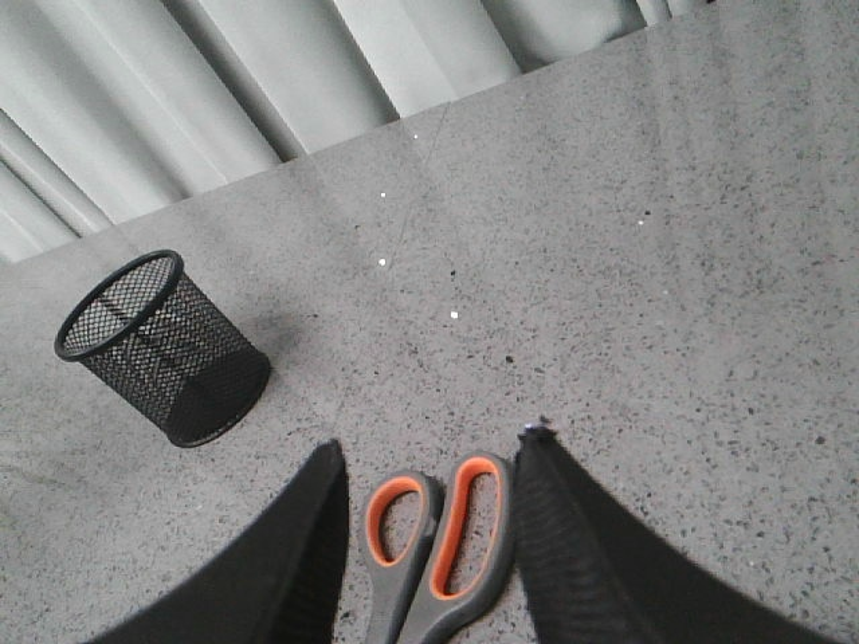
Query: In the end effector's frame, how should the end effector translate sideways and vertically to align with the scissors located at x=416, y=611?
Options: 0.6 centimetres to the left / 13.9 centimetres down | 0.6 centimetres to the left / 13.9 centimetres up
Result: 0.6 centimetres to the left / 13.9 centimetres down
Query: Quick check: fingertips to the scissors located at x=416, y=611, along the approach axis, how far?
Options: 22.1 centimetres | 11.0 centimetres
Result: 11.0 centimetres
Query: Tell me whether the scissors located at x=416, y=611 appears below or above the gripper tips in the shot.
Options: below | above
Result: below
